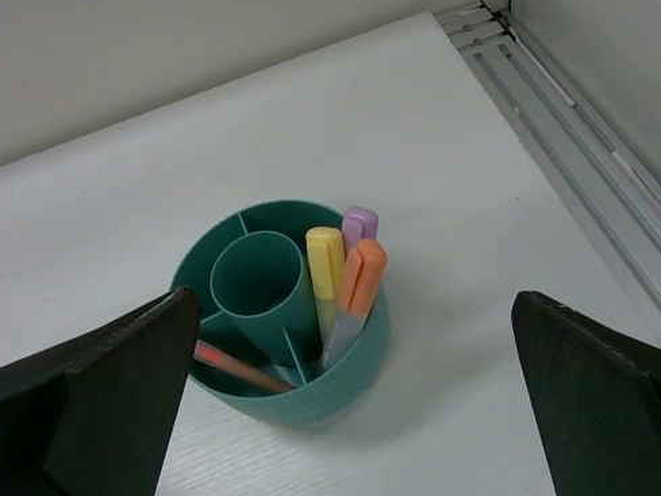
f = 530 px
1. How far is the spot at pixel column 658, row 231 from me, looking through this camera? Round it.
about 43 cm
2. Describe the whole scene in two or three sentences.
A round teal organiser with divided compartments stands on a plain white surface, holding a few colourful markers or pens. Two dark gripper fingers reach in from the left and right edges. Pale walls rise behind the surface, and metal rails run along its right side.
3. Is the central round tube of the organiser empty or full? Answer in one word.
Empty
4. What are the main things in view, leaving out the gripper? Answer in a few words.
A round teal organiser, several markers or pens, a white tabletop and metal rails
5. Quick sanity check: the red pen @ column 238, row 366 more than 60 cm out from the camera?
no
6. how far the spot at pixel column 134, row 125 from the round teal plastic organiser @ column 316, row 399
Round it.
about 43 cm
